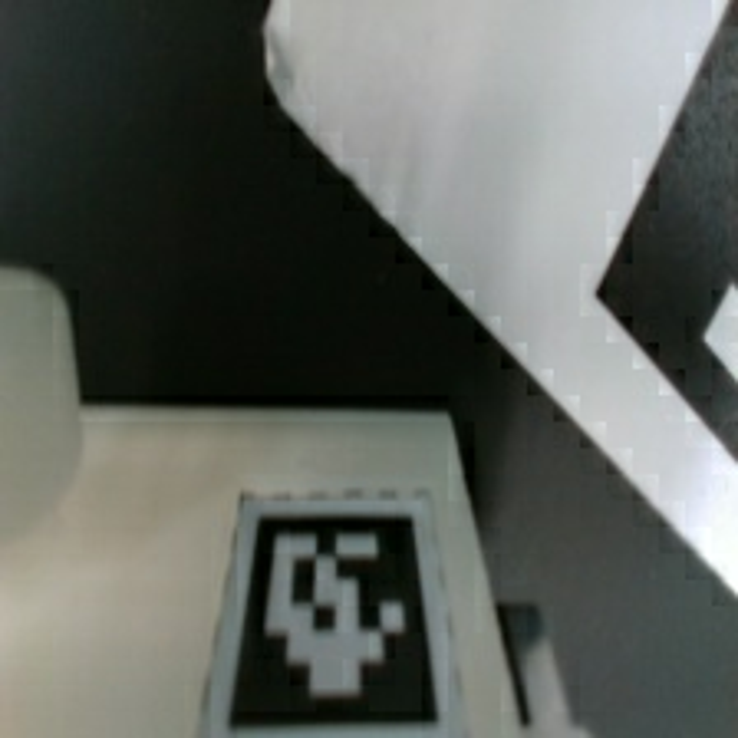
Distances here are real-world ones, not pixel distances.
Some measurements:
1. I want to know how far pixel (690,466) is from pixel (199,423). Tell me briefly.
approx 8.2cm
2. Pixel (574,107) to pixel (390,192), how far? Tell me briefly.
roughly 2.7cm
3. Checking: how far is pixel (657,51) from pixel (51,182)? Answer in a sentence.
It comes to 8.6cm.
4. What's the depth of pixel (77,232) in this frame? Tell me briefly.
Depth: 7.6cm.
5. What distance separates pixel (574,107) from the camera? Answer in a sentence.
It's roughly 7.4cm from the lens.
